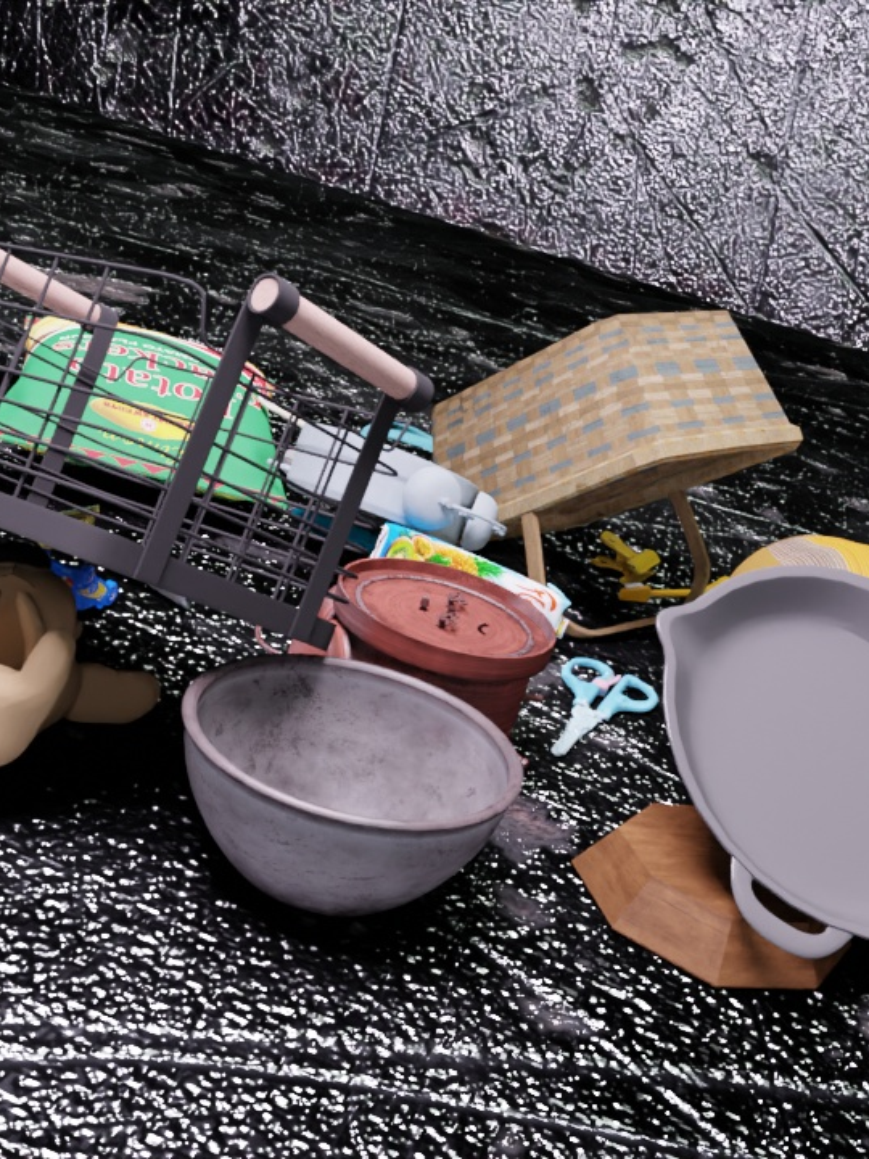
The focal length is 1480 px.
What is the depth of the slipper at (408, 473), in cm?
118.5
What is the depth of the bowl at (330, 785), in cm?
62.8
